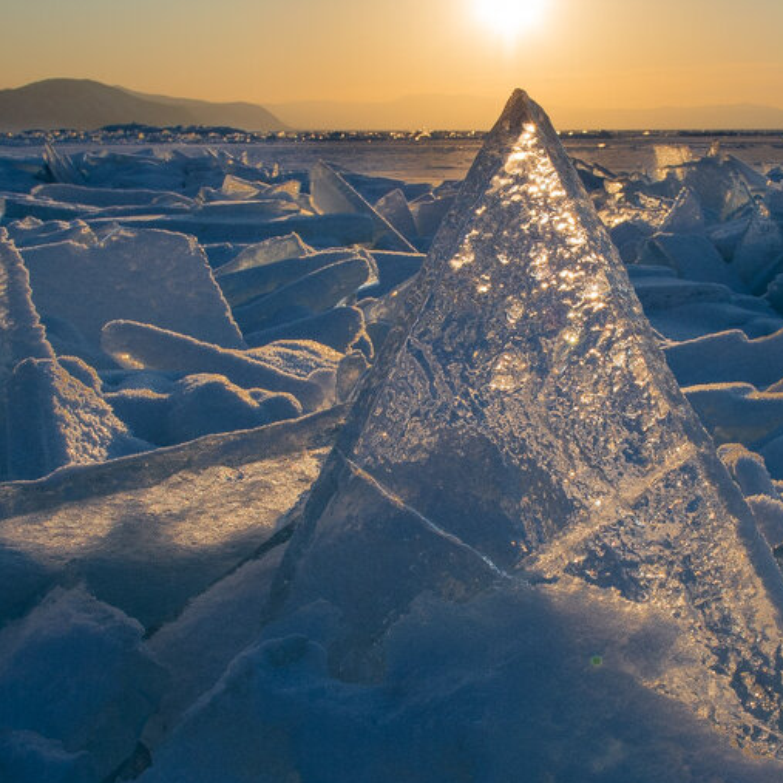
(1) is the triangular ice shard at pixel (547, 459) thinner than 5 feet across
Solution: Yes
